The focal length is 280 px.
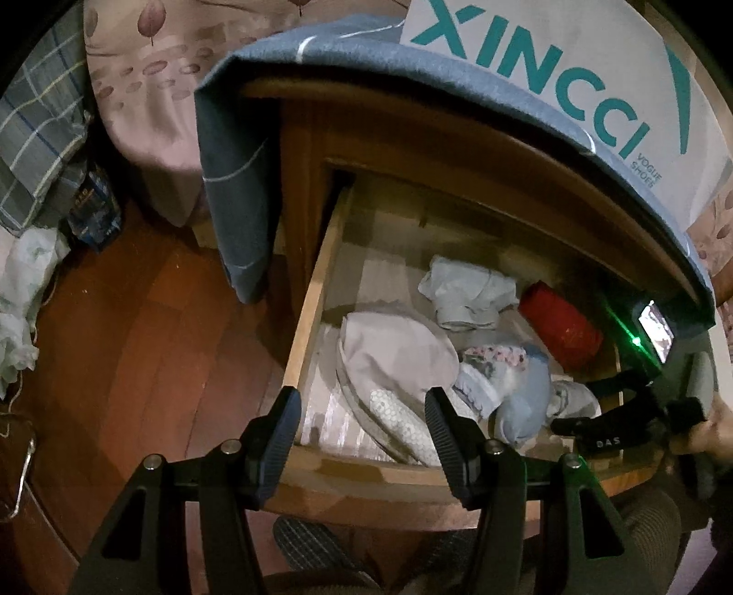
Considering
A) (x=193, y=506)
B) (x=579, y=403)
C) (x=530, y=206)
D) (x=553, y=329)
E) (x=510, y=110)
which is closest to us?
(x=510, y=110)

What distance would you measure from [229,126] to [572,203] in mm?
221

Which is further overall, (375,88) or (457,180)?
(457,180)

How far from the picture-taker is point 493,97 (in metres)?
0.073

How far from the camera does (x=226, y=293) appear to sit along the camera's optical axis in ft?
1.756

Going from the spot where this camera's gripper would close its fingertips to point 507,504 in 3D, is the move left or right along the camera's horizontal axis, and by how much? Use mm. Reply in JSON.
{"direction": "right", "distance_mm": 36}

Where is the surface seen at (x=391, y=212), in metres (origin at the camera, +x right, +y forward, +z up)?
(0.036, 0.321, 0.124)

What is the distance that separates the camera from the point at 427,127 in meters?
0.130

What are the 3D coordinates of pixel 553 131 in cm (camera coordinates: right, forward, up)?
(7.7, 7.5, 7.4)

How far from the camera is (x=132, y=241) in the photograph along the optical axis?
54.4cm

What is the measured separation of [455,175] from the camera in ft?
0.516

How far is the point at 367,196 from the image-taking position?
0.302m

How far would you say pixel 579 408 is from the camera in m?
0.219

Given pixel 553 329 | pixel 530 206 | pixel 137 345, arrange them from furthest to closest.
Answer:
pixel 137 345, pixel 553 329, pixel 530 206

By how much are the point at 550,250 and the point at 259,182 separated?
1.190 ft

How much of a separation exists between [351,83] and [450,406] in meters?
0.144

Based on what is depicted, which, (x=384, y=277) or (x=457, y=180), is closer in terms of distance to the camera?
(x=457, y=180)

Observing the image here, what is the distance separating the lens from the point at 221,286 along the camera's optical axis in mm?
539

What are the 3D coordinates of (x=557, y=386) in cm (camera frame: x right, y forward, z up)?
(20.6, 23.7, -7.6)

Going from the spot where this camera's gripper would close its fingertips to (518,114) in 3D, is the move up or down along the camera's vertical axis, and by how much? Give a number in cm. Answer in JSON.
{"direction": "up", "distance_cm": 11.2}

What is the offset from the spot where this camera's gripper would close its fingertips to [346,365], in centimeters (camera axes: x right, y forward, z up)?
(-1.1, 7.2, -0.2)

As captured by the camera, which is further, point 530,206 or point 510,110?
point 530,206

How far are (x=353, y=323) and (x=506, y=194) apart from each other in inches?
5.75

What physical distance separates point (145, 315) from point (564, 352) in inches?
29.33

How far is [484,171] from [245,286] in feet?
0.880

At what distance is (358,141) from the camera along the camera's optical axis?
0.488ft

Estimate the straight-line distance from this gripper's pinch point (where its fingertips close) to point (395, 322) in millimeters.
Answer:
97
